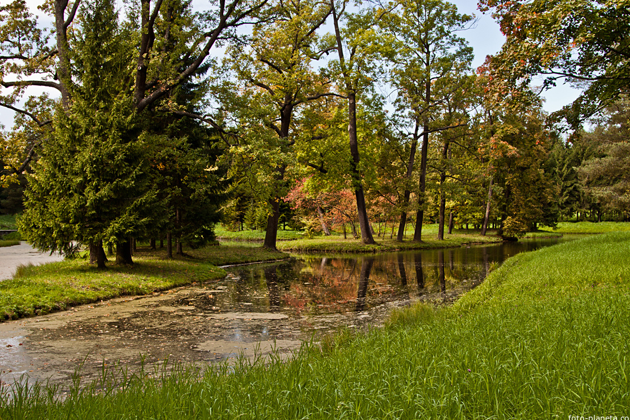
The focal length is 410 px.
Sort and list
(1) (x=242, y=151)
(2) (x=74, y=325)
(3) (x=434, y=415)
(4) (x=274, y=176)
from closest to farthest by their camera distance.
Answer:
(3) (x=434, y=415), (2) (x=74, y=325), (1) (x=242, y=151), (4) (x=274, y=176)

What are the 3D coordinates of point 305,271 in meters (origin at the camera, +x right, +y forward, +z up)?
(-0.41, 17.78, -2.68)

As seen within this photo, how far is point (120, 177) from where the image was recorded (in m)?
12.7

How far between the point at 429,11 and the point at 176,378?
2968cm

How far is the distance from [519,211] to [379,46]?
2239 cm

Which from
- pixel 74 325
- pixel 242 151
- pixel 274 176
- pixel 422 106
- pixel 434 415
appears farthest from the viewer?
pixel 422 106

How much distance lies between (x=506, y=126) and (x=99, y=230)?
22.0 m

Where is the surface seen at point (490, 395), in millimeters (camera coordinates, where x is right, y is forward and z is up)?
(1242, 2861, -1309)

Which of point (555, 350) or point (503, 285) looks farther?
point (503, 285)

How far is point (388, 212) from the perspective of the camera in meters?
30.3

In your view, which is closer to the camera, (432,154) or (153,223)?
(153,223)

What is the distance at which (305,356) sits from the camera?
193 inches

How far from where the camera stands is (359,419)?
265cm

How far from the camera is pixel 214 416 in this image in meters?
2.82

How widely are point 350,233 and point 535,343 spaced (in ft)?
133

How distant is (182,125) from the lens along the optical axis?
18488mm

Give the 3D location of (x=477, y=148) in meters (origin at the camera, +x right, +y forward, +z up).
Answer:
(10.79, 27.04, 4.08)

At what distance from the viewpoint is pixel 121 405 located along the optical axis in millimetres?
3034

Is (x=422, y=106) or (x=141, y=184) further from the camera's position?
(x=422, y=106)

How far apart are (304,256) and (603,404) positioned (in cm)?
2374

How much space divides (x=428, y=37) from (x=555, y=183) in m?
37.2

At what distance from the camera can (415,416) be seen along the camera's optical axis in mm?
2630

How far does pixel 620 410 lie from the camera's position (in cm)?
249
